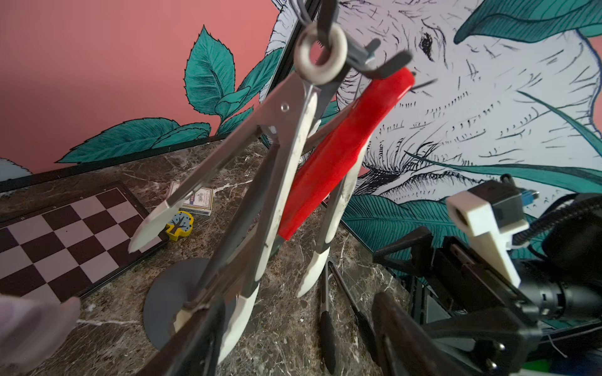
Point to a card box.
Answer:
(195, 201)

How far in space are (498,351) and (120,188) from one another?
0.541 metres

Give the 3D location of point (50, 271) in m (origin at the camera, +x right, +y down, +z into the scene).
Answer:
(-0.321, 0.109, 0.274)

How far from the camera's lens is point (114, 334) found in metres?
0.288

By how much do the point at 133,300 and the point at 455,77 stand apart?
0.751 metres

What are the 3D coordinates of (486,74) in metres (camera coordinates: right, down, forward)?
(0.416, -0.219, 0.457)

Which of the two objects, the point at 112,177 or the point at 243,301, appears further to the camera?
the point at 112,177

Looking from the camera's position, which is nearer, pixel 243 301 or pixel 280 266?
pixel 243 301

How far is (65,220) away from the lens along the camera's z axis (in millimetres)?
315

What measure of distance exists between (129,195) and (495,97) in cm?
77.1

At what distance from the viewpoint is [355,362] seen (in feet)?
1.388

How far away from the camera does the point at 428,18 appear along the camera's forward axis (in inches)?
18.91

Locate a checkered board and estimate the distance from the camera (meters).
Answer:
(65, 234), 0.305 meters

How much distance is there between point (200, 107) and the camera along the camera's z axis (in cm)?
57.3

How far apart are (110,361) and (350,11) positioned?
80.6 centimetres

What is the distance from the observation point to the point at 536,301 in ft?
0.658

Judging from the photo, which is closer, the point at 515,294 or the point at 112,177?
the point at 515,294

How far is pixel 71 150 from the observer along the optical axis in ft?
1.309

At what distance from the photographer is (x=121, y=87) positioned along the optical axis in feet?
1.307
